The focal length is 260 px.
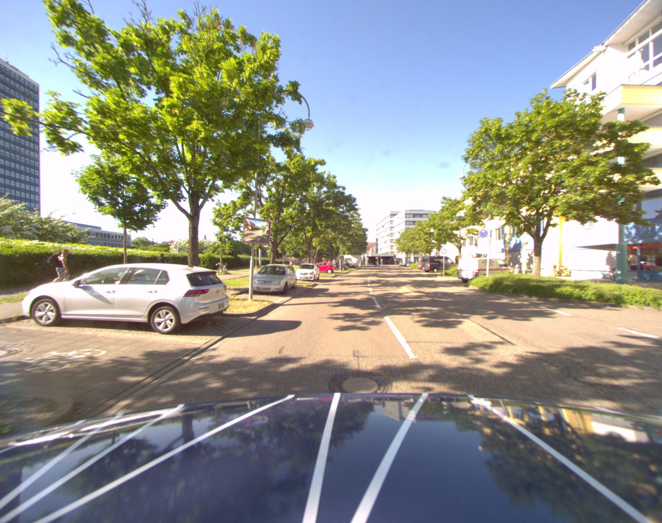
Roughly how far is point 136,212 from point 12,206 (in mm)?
22818

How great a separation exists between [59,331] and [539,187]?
688 inches

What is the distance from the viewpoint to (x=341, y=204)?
58.5 feet

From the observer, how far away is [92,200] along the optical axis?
12.1 metres

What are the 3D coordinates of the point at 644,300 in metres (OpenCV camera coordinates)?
(11.20, 1.41, 8.93)

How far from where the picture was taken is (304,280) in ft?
75.6

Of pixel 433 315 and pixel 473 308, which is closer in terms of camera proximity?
pixel 433 315

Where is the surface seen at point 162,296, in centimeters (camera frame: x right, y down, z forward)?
(-355, 73, 560)

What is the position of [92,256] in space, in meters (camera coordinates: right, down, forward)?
(-13.02, -0.29, 14.62)

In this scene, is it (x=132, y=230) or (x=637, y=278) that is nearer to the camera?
(x=132, y=230)

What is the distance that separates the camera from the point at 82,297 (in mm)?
5686

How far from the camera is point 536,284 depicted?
12.9 meters

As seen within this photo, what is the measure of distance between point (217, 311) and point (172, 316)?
99 centimetres

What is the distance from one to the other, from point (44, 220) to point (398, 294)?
36.3 m

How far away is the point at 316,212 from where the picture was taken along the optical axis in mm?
18662

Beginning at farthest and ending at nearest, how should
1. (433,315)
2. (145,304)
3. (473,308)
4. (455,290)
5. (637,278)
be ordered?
(637,278) → (455,290) → (473,308) → (433,315) → (145,304)

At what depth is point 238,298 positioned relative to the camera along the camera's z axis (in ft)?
38.5

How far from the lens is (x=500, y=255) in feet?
112

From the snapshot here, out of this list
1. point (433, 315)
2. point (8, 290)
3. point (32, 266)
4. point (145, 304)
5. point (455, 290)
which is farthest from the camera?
point (455, 290)

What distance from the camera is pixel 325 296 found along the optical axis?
13643 millimetres

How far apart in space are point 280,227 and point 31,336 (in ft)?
43.4

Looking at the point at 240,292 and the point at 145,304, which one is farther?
the point at 240,292

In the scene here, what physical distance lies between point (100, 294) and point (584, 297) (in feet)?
51.4
